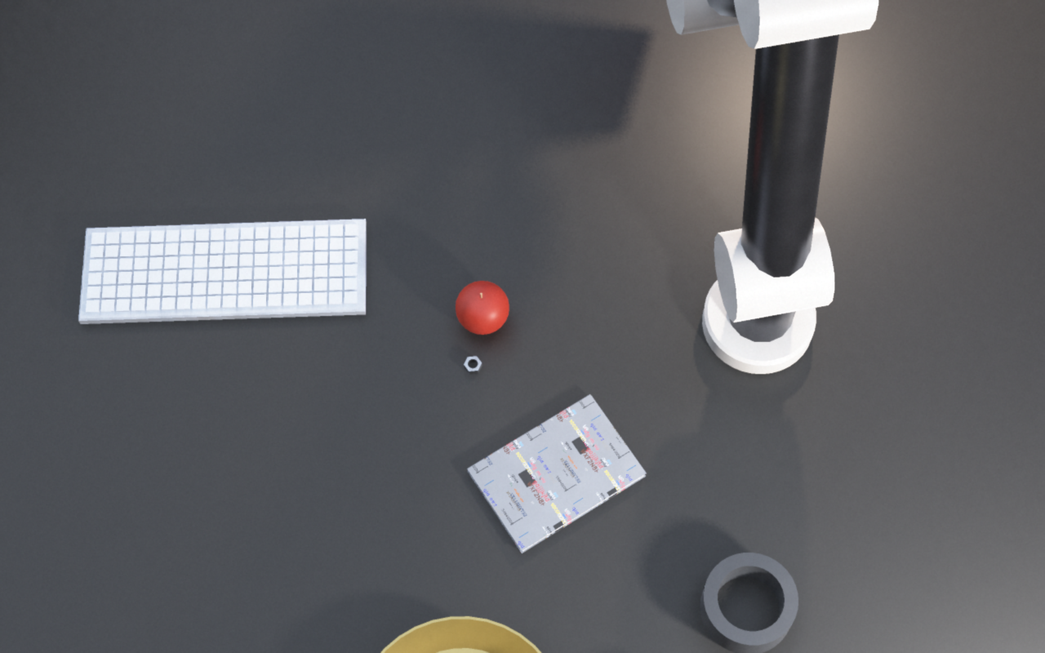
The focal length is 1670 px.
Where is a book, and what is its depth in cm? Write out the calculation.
Location: (556, 473)
Edges: (494, 511), (618, 434)
Size in the image = √((618 − 494)² + (511 − 434)²) = 146 px
True size ≈ 17.7 cm
Depth = focal length × true size ÷ size in the image = 1670 × 17.7 ÷ 146 = 202.5 cm
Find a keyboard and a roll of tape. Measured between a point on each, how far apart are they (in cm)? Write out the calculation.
Keyboard: at (224, 271), depth ≈ 211.3 cm
Roll of tape: at (762, 573), depth ≈ 193.1 cm
Offset across the image ≈ 74.4 cm
Depth offset = 211.3 − 193.1 = 18.2 cm
Distance = √(offset across the image² + depth offset²) = √(74.4² + 18.2²) = 76.6 cm
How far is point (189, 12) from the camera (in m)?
2.29
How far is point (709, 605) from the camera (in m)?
1.90
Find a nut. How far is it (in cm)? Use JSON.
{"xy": [470, 361], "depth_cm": 206.9}
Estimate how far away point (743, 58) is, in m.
2.25
